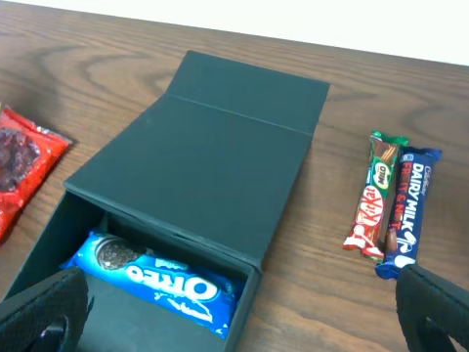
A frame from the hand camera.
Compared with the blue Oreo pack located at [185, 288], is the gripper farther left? no
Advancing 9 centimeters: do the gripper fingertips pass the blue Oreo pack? no
